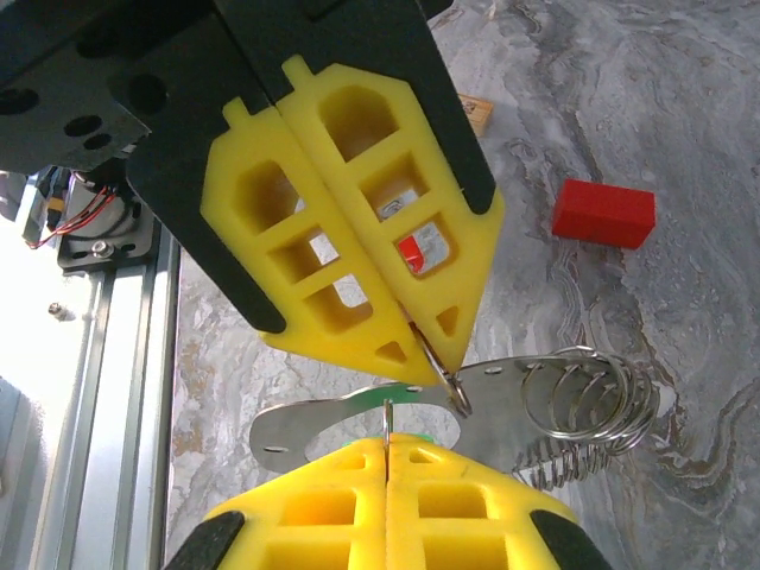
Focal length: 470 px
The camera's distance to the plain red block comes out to 30.8 cm.
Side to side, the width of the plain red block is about 4.0 cm.
